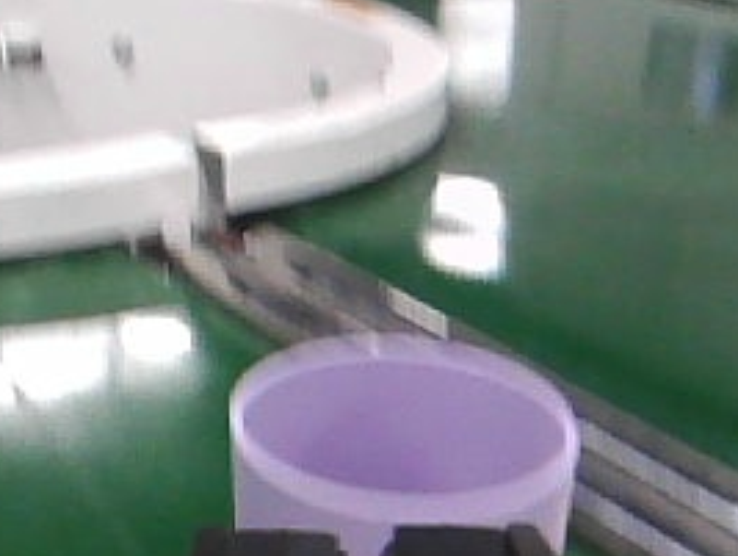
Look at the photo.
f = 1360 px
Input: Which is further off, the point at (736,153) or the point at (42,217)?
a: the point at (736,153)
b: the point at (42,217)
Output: a
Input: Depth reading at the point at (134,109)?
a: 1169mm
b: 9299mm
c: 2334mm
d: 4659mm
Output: a
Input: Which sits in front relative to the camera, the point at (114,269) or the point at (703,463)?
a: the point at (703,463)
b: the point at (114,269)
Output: a
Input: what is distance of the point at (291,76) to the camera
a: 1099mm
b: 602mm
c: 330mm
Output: a
